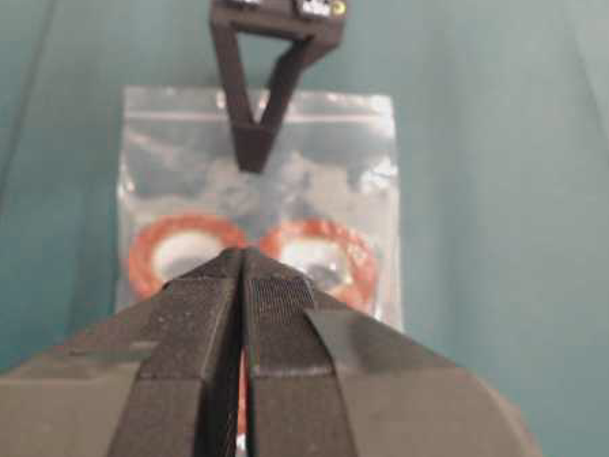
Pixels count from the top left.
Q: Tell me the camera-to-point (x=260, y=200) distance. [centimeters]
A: 42 cm
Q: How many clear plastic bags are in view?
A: One bag.
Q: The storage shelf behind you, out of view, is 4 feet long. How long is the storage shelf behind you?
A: The storage shelf is 4 feet long.
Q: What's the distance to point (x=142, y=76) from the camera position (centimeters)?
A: 48 cm
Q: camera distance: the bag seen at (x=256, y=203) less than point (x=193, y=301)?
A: No
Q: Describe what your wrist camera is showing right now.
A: A clear plastic bag lies on a blue-green surface, with orange-red ring shapes visible in it. Dark gripper fingers reach in from the bottom of the view and partly cover the bag. Another dark, angular piece with a triangular opening comes down from the top edge, over the bag.
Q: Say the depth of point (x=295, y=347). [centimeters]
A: 9 cm
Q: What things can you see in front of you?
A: I can see a clear plastic bag, orange-red rings, a blue-green surface, dark gripper fingers and a dark angular piece at the top.
